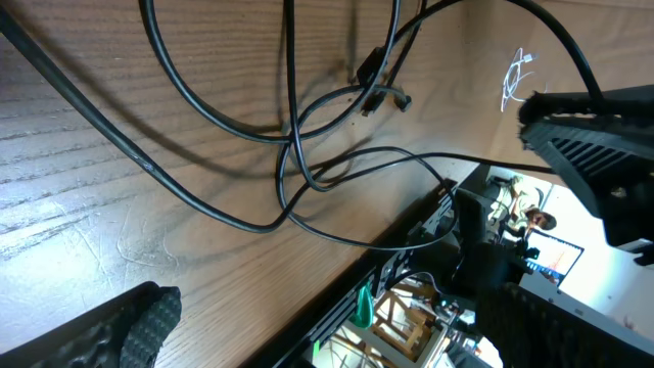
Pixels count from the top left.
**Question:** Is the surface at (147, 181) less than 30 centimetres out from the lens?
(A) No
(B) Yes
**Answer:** (B)

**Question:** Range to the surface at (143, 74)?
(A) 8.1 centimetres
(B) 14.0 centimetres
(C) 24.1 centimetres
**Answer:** (B)

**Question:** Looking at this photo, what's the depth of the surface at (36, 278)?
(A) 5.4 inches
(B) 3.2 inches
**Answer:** (A)

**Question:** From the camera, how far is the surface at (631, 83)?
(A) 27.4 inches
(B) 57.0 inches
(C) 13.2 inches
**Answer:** (A)

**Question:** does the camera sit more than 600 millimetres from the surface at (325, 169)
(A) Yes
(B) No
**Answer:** (B)

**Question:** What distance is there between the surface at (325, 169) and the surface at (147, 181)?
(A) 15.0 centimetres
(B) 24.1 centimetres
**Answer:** (A)

